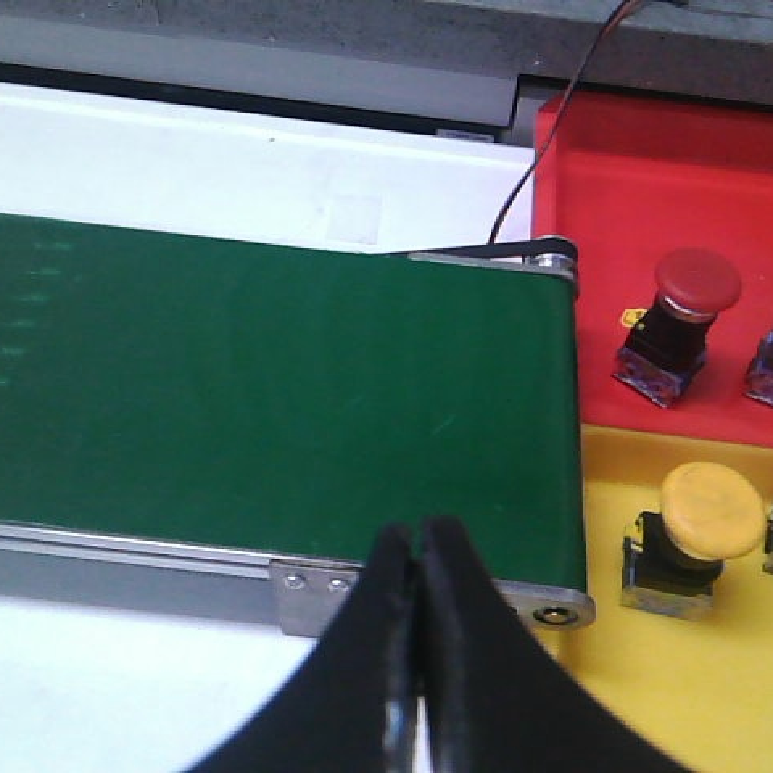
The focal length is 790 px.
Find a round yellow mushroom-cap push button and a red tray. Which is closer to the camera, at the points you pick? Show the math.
Round yellow mushroom-cap push button: pixel (712, 511), depth ~ 28.7 cm
Red tray: pixel (644, 176), depth ~ 51.7 cm
Depths: 28.7 < 51.7
Closer: round yellow mushroom-cap push button
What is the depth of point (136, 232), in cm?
35.9
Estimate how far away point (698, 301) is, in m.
0.35
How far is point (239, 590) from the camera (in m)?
0.31
